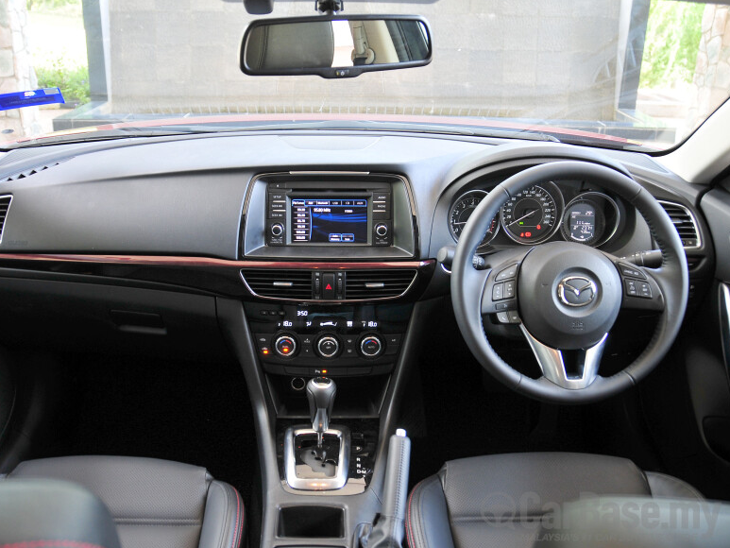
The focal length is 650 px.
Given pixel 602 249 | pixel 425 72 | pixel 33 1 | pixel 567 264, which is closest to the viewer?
pixel 567 264

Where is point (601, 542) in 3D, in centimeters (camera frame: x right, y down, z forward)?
(30, 34, 83)

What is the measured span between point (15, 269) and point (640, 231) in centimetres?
217

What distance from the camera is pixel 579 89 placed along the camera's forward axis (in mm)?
4221

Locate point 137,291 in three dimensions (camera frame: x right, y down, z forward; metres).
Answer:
(-0.83, 0.06, 2.33)

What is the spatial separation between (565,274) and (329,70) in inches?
37.6

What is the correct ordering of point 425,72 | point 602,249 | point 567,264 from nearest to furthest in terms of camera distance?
point 567,264, point 602,249, point 425,72

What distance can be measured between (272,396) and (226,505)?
59cm

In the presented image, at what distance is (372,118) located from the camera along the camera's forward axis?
8.80 feet

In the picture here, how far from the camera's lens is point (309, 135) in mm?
2510

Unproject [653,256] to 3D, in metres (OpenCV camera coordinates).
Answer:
(0.81, -0.05, 1.88)

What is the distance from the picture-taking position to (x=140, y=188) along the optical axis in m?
2.25

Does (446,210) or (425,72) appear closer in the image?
(446,210)

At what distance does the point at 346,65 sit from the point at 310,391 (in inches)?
42.7

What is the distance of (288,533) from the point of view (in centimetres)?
204

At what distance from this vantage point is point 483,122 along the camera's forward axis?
2699 millimetres

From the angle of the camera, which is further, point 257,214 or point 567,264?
point 257,214

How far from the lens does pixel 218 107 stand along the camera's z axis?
314 cm

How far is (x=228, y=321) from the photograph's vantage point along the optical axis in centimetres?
234

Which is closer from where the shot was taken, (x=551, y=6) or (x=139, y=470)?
(x=139, y=470)

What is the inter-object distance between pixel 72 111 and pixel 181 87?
216 centimetres

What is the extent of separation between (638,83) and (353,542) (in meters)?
3.32

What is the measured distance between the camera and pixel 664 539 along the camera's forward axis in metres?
0.84
